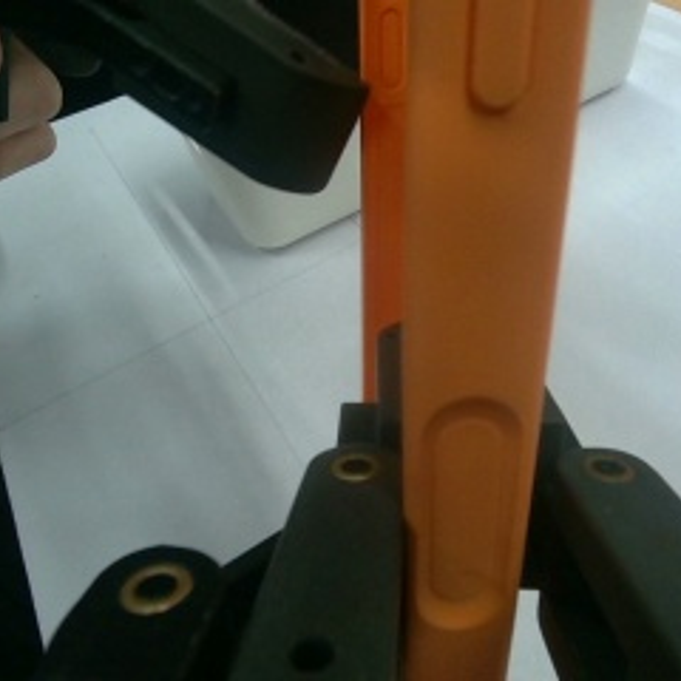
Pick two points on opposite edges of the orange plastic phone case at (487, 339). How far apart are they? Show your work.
Physical span ≈ 1.4 cm
Opposite edges: (404, 337), (549, 342)
Span in pixels = sqrt((549 - 404)^2 + (342 - 337)^2) = 145 px
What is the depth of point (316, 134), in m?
0.09
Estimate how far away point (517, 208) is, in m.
0.05
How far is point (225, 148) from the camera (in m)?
0.09
